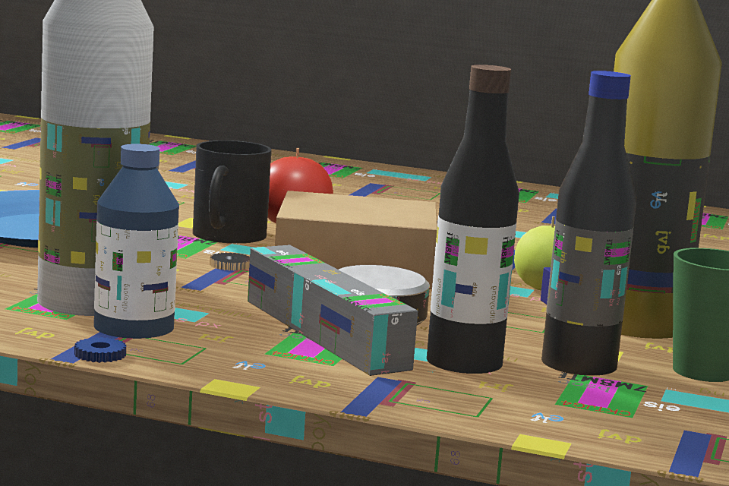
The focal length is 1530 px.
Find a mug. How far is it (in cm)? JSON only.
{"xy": [231, 191], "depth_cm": 149.6}
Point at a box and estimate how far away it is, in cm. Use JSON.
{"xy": [333, 309], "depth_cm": 118.6}
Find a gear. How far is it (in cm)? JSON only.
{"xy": [100, 349], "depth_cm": 113.8}
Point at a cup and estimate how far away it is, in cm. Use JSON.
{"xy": [701, 314], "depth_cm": 117.5}
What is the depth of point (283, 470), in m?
2.112
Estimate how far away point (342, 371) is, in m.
1.151
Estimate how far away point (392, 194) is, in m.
1.793
